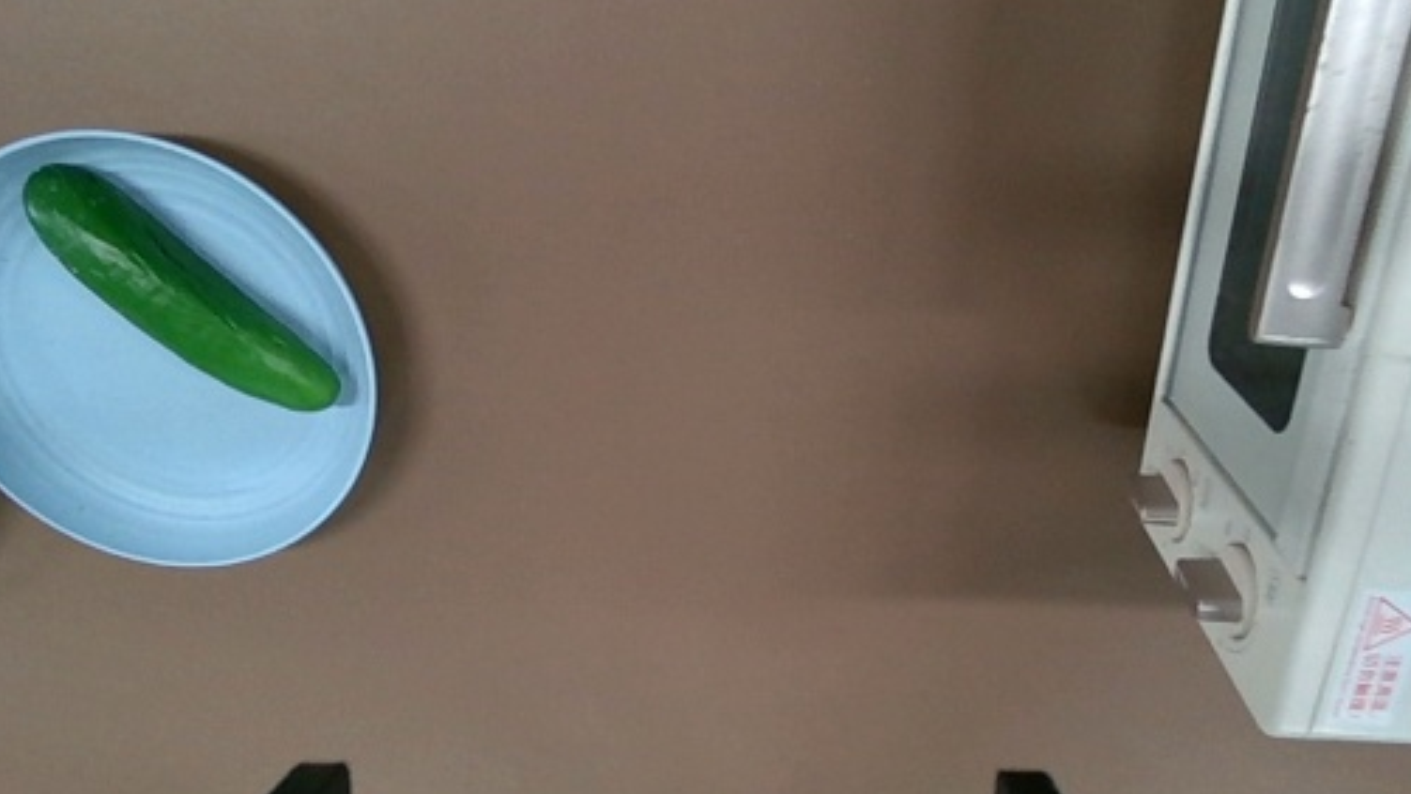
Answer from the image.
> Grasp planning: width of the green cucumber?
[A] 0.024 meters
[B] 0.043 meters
[B]
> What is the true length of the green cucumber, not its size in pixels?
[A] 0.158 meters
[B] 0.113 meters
[A]
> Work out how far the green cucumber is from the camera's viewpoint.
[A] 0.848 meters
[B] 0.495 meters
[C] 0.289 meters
[B]
